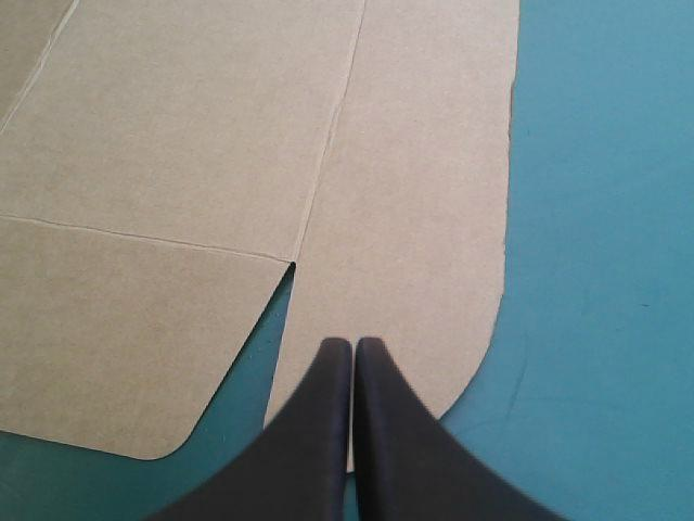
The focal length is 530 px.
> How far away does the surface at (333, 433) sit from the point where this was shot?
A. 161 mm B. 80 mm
B
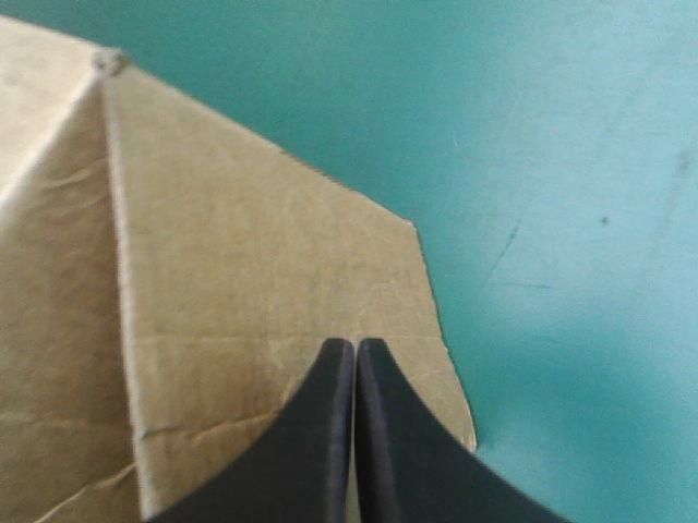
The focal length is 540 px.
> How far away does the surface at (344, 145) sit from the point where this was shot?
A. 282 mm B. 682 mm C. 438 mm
A
